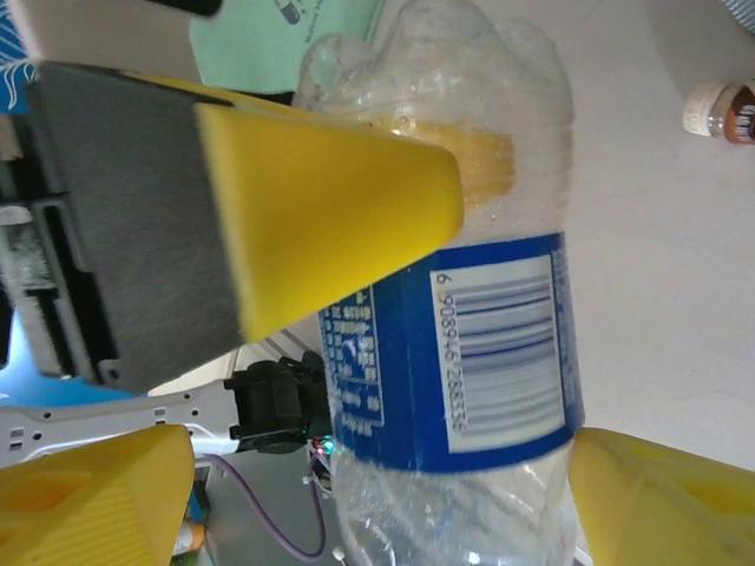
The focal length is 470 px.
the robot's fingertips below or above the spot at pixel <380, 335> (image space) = below
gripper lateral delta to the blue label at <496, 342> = right by 20 millimeters
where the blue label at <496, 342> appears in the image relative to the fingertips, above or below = above
